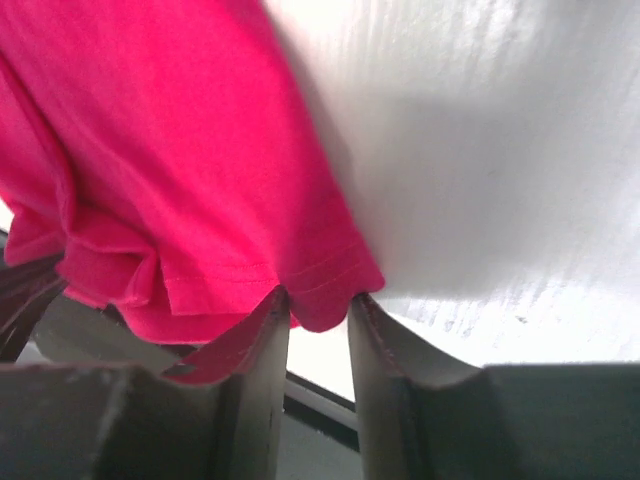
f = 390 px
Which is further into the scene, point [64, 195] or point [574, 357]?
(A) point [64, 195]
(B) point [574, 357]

(A) point [64, 195]

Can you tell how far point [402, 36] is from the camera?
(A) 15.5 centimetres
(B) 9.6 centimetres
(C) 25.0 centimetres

(B) 9.6 centimetres

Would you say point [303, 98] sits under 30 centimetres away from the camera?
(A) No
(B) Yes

(B) Yes

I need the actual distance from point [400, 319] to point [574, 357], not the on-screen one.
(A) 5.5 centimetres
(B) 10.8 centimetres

(A) 5.5 centimetres

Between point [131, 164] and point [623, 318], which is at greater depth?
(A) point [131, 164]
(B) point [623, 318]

(A) point [131, 164]

